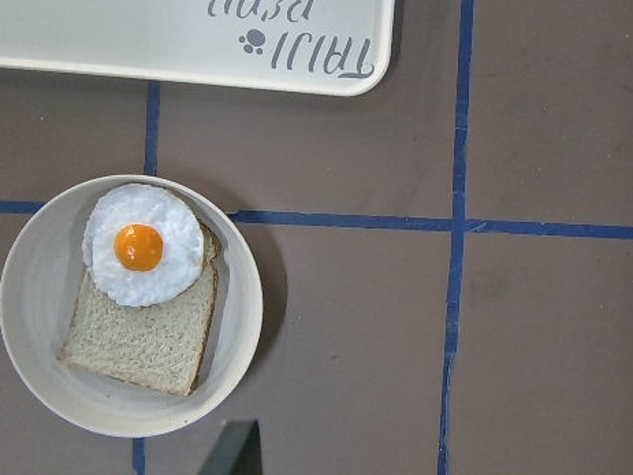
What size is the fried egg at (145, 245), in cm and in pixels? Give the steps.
Physical span ≈ 9.2 cm
Edges: (82, 245), (203, 245)
Span in the image = 203 − 82 = 121 px
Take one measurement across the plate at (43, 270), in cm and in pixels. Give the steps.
Physical span ≈ 19.9 cm
Edges: (130, 175), (130, 435)
Span in the image = 435 − 175 = 260 px
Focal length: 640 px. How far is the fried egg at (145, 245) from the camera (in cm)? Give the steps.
Distance from the camera = focal length × physical span / span in the image = 640 × 9.2 / 121 = 48.7 cm
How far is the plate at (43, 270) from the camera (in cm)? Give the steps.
Distance from the camera = focal length × physical span / span in the image = 640 × 19.9 / 260 = 49.0 cm
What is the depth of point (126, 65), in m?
0.498
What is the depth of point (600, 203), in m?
0.506
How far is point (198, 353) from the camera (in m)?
0.487
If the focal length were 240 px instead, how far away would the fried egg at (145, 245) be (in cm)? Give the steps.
Distance from the camera = focal length × physical span / span in the image = 240 × 9.2 / 121 = 18.2 cm
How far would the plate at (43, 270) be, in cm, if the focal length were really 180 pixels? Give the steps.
Distance from the camera = focal length × physical span / span in the image = 180 × 19.9 / 260 = 13.8 cm
